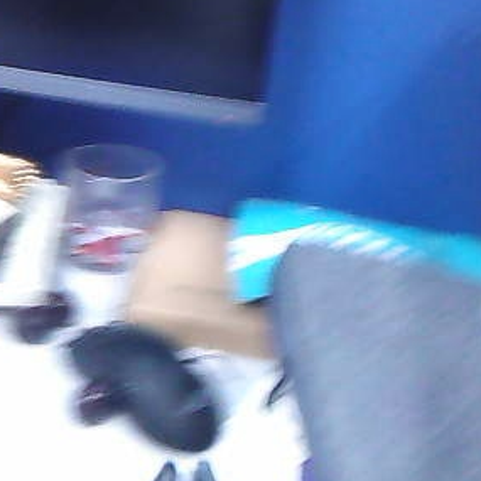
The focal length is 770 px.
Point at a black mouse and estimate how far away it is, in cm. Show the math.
Pixel: (132, 368)
Edges: (132, 417), (159, 335)
Span in pixels = sqrt((159 - 132)^2 + (417 - 335)^2) = 86 px
Real span ≈ 5.5 cm
Distance from the camera = focal length * real span / span in pixels = 770 * 5.5 / 86 = 49.2 cm
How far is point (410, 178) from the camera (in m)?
0.702
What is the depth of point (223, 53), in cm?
54.5
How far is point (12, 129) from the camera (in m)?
0.699
